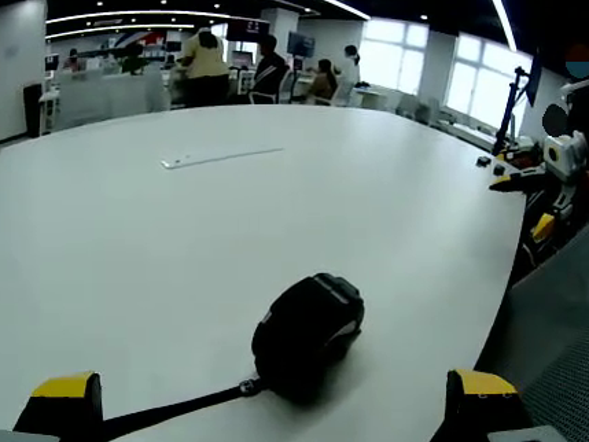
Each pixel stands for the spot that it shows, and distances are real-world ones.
**Question:** Distance, point (208, 143) to point (413, 195)? Reply in plain English.
**Answer:** 48 centimetres or so.

**Question:** depth check: point (405, 354) vs point (246, 441), which is farther
Reply in plain English.
**Answer:** Point (405, 354) sits farther back.

**Question:** dist point (120, 353) to point (405, 354)? Reply in plain English.
**Answer:** Estimated: 26 centimetres.

**Question:** Point (225, 334) or point (208, 143): which one is farther away from the camera? Reply in plain English.
**Answer:** My answer is point (208, 143).

**Question:** Estimate the camera's range to point (120, 353). Reply in plain English.
**Answer:** Its depth is about 20 centimetres.

**Question:** How much farther off is point (485, 96) than point (413, 195)? Reply in plain English.
**Answer:** The gap is 362 centimetres.

**Question:** Report the point-to-point distance between point (225, 334) and point (246, 441). Reply in plain English.
**Answer:** It comes to 10 centimetres.

